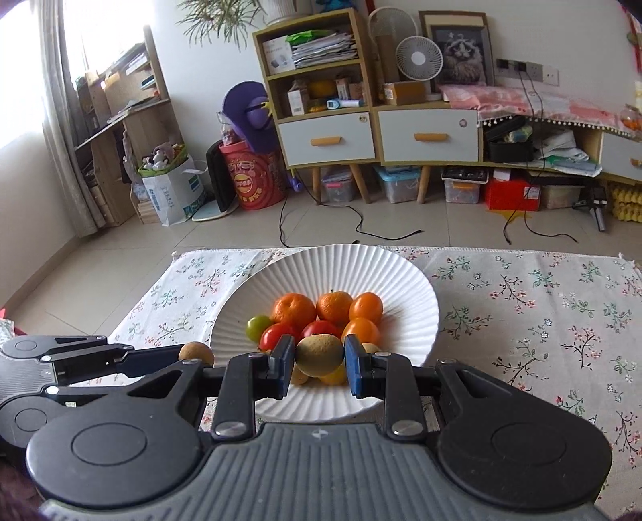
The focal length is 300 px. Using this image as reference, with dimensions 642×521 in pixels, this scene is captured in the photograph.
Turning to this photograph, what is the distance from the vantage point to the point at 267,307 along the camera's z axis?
31.0 cm

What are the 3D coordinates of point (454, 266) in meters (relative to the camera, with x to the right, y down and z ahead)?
(0.160, -0.007, 0.328)

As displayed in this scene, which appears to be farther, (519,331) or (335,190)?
(335,190)

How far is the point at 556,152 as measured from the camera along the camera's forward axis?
0.767 metres

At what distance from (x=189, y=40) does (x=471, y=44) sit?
1.314 meters

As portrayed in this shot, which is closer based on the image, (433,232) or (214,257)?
(214,257)

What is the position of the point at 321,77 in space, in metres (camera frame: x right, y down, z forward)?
(0.014, -0.810, 1.049)

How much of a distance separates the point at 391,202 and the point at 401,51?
24.60 inches

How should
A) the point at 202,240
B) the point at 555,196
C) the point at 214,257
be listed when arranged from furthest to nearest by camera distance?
the point at 202,240 → the point at 555,196 → the point at 214,257

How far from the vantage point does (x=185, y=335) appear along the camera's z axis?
33.5 cm

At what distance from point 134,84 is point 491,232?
2.174 metres

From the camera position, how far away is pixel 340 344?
0.454 ft

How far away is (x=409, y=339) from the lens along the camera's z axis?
0.228 metres

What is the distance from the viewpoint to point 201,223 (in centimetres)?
143.0

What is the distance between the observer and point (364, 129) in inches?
38.59

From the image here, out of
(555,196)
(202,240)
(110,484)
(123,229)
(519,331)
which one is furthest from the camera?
(123,229)

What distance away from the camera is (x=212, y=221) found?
4.616ft

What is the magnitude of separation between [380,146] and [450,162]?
0.261 meters

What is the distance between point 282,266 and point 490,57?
1235 mm

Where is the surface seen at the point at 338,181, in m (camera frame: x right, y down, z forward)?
(0.083, -0.374, 1.195)

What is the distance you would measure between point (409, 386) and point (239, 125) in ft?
4.176

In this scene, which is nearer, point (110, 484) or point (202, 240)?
point (110, 484)

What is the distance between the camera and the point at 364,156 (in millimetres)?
1054
